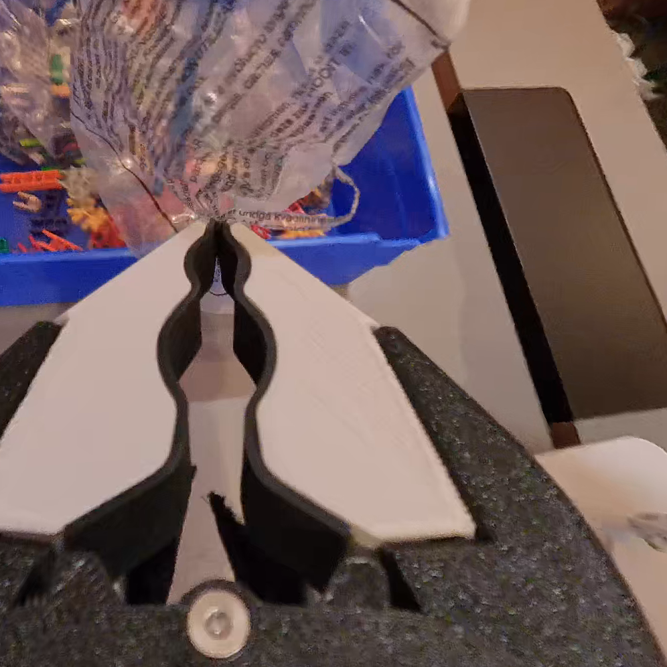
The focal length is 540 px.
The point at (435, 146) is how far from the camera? ~41.5 centimetres
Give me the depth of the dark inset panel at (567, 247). ~42.5 centimetres
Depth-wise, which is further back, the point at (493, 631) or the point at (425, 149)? the point at (425, 149)
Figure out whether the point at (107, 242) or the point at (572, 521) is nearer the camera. the point at (572, 521)
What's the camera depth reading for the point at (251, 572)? ~29.8 centimetres
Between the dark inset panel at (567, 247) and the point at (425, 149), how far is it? ~18.9 centimetres
